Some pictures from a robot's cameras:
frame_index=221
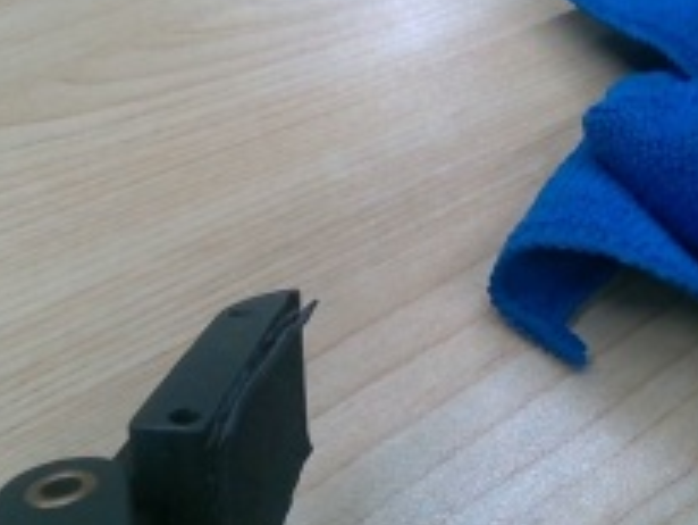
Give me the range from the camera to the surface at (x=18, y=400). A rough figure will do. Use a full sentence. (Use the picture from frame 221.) Relative to the camera, the surface at (x=18, y=400) sits at a depth of 0.14 m.
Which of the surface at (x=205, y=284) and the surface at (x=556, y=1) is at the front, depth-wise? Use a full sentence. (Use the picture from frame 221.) Comparing how far the surface at (x=205, y=284) and the surface at (x=556, y=1) are from the camera, the nearer is the surface at (x=205, y=284).
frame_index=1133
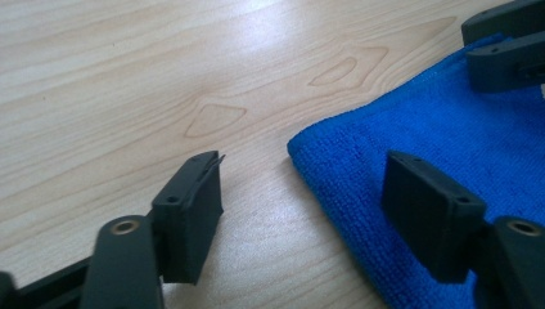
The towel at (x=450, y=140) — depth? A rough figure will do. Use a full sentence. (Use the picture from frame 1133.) The depth of the towel at (x=450, y=140) is 0.13 m.
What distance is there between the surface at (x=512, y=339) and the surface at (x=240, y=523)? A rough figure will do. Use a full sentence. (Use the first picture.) The segment joining the surface at (x=512, y=339) and the surface at (x=240, y=523) has a length of 0.08 m.
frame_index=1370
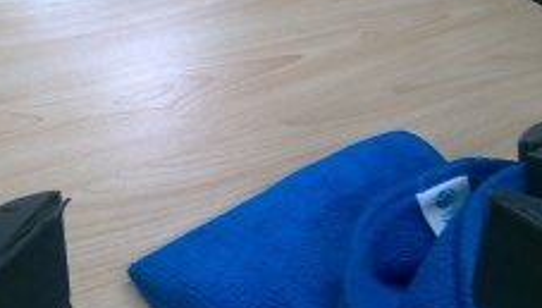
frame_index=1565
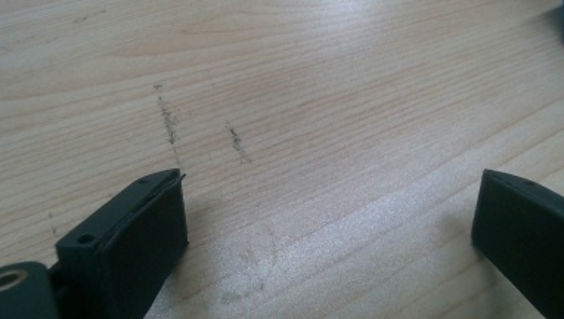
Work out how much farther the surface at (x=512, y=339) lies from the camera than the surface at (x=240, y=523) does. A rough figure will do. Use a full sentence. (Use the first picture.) The difference in camera distance, the surface at (x=512, y=339) minus the surface at (x=240, y=523), is 0.07 m.
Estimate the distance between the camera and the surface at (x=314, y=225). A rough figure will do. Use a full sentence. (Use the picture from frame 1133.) From the lens, the surface at (x=314, y=225) is about 0.11 m away.
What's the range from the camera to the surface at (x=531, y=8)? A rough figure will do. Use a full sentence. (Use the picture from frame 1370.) The z-distance from the camera to the surface at (x=531, y=8) is 0.52 m.
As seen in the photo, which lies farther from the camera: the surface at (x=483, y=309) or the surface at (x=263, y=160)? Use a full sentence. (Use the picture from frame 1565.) As for the surface at (x=483, y=309) and the surface at (x=263, y=160), the farther away is the surface at (x=263, y=160).
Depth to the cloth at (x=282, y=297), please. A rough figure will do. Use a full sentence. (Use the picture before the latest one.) The estimated depth of the cloth at (x=282, y=297) from the camera is 0.18 m.
